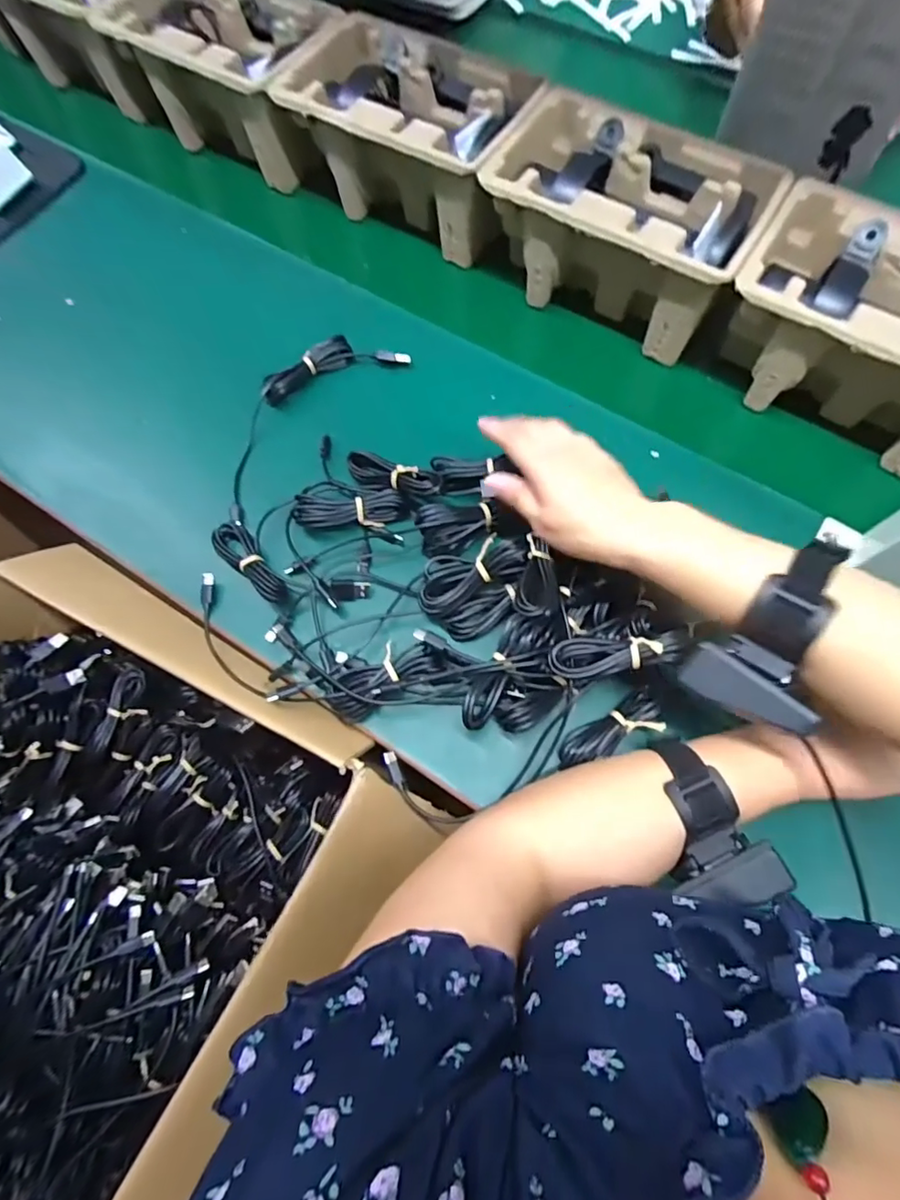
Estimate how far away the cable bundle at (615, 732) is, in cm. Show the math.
Endpoints: (558, 751), (660, 707)
True size ≈ 7.7 cm
Size in the image = √((660 − 558)² + (751 − 707)²) = 111 px
Focal length ≈ 550 px
Distance from the camera = focal length × true size ÷ size in the image = 550 × 7.7 ÷ 111 = 38.2 cm
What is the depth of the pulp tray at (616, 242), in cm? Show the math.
Endpoints: (485, 162), (736, 274)
True size ≈ 25.2 cm
Size in the image = √((736 − 485)² + (274 − 162)²) = 275 px
Distance from the camera = focal length × true size ÷ size in the image = 550 × 25.2 ÷ 275 = 50.4 cm
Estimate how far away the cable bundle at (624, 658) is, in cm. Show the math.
Endpoints: (547, 660), (681, 651)
True size ≈ 8.6 cm
Size in the image = √((681 − 547)² + (660 − 651)²) = 134 px
Distance from the camera = focal length × true size ÷ size in the image = 550 × 8.6 ÷ 134 = 35.3 cm
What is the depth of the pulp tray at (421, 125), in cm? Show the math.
Endpoints: (347, 14), (468, 267)
True size ≈ 27.9 cm
Size in the image = √((468 − 347)² + (267 − 14)²) = 280 px
Distance from the camera = focal length × true size ÷ size in the image = 550 × 27.9 ÷ 280 = 54.8 cm
